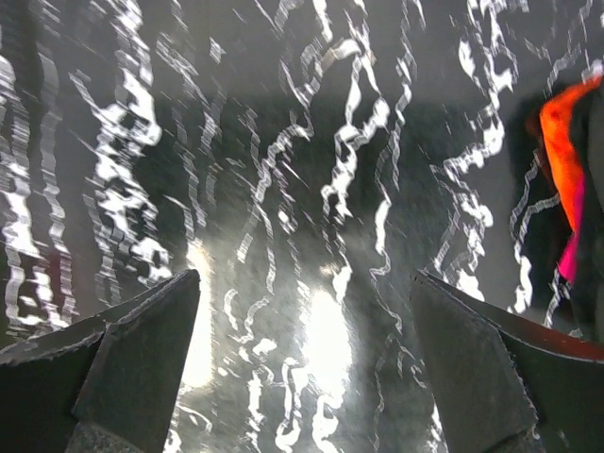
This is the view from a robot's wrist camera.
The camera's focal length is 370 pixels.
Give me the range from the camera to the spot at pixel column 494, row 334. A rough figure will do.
8 centimeters

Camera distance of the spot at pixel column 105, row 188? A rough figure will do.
35 centimeters

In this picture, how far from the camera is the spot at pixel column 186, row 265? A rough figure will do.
36 centimeters

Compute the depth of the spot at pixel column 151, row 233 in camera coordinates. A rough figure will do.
36 centimeters

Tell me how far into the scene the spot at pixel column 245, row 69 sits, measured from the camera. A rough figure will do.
33 centimeters

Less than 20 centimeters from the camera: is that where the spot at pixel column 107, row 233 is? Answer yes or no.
No

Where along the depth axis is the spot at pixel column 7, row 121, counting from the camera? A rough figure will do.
35 centimeters

